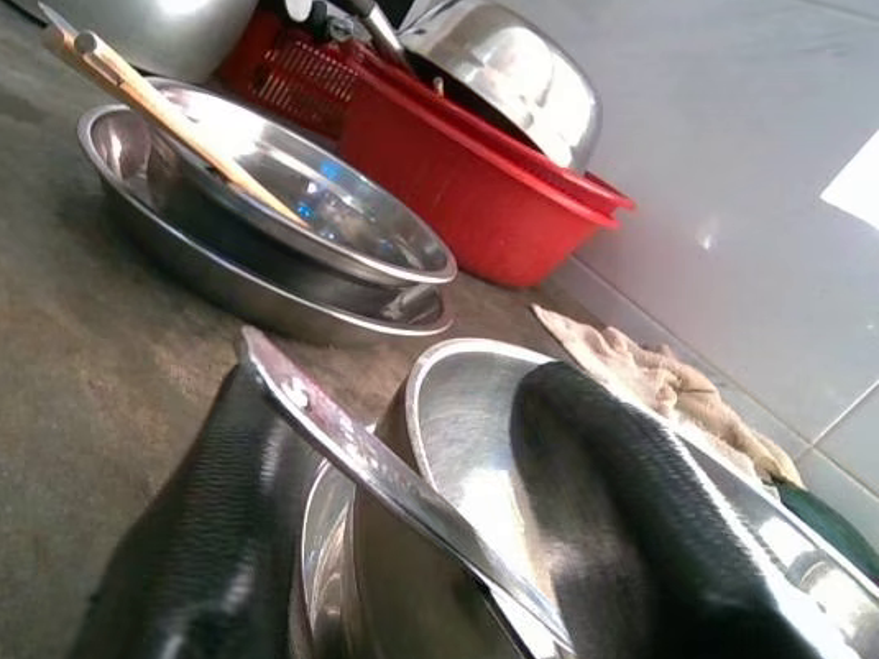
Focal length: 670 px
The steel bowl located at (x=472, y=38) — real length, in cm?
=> 17.4
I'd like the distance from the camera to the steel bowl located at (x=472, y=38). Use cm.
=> 53.1
